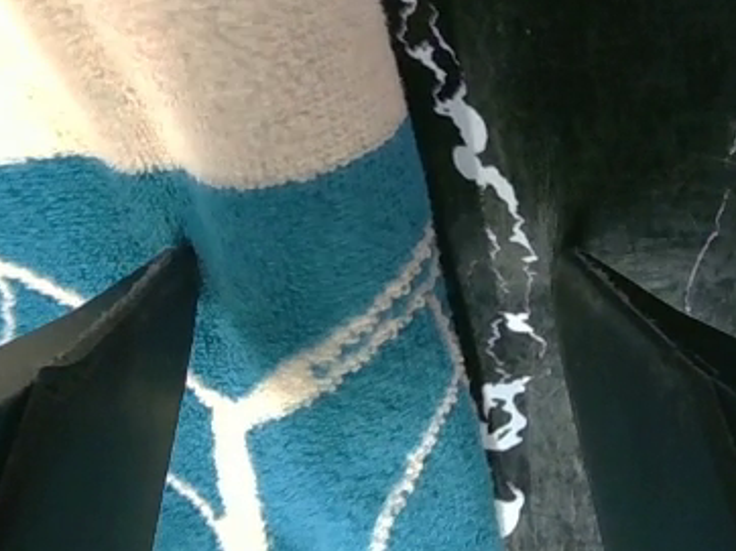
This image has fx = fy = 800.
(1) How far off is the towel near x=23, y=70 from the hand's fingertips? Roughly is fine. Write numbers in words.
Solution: seventy-one millimetres
